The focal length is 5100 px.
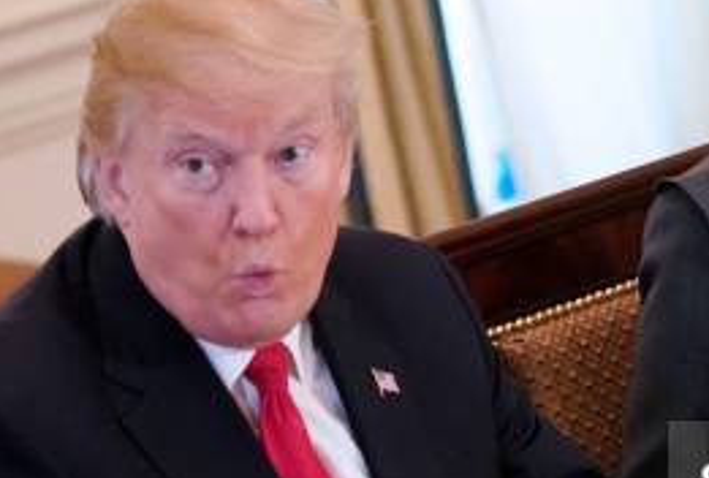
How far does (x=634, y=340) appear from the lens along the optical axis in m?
5.36

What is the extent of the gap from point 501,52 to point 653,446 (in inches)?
246

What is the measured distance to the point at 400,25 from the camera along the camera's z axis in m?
10.9

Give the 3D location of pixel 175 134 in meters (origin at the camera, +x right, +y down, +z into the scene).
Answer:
(-0.15, -0.09, 4.35)

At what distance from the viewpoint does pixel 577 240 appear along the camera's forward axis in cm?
535

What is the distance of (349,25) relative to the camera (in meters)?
4.52

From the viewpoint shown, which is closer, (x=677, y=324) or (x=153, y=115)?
(x=153, y=115)

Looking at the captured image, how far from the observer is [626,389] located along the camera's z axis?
5.34 m

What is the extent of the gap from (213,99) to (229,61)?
4 centimetres

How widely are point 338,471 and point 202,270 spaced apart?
0.27 metres

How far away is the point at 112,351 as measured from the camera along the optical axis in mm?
4477

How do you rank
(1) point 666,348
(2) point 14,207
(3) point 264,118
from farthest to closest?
(2) point 14,207 > (1) point 666,348 > (3) point 264,118

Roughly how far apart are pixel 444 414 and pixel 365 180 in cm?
609

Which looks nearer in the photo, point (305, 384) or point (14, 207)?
point (305, 384)

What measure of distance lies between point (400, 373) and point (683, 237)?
2.06ft

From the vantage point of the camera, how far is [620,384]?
17.5 ft

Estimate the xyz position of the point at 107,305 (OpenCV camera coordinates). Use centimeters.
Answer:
(-22, 6, 452)

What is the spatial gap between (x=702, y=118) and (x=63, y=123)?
6.66 ft

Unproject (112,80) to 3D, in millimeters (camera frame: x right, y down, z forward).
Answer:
(-208, -137, 4406)

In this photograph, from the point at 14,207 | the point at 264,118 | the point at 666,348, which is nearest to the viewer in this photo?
the point at 264,118

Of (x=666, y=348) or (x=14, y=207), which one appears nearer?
(x=666, y=348)

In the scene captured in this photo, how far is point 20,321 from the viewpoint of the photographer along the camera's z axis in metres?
4.47

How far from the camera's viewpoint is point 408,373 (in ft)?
15.5
